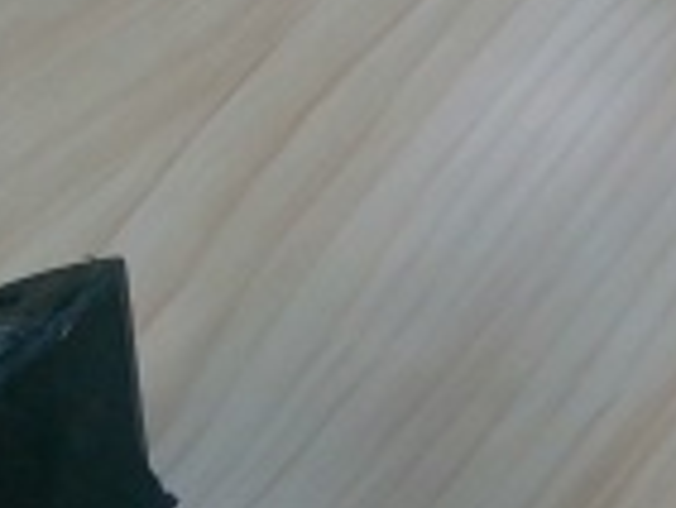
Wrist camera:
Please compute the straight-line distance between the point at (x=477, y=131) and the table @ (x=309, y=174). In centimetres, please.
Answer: Around 2.8 cm.
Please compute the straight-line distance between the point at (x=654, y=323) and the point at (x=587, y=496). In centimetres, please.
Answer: Around 2.8 cm.
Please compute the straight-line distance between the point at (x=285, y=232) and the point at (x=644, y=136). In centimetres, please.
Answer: Around 5.9 cm.
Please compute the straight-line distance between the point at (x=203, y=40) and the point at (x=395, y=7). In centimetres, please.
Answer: Around 3.3 cm.
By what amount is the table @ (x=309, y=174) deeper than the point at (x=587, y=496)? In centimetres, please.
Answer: Around 3.3 cm.
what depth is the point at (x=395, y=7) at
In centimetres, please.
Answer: Around 18.3 cm.
